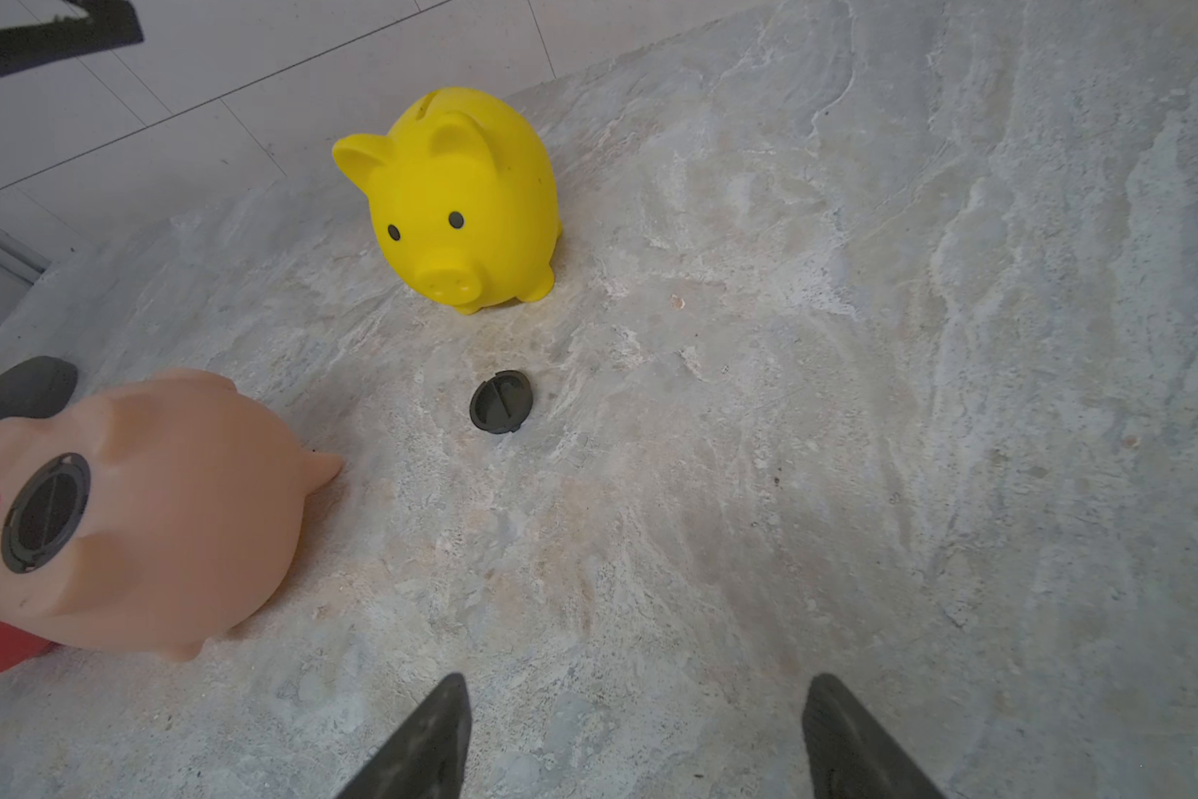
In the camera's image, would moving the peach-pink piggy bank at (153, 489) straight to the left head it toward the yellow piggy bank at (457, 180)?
No
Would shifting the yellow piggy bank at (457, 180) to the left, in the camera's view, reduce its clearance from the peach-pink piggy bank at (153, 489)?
Yes
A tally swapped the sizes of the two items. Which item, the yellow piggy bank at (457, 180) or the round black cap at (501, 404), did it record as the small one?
The yellow piggy bank
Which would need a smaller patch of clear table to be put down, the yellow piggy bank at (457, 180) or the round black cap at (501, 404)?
The round black cap
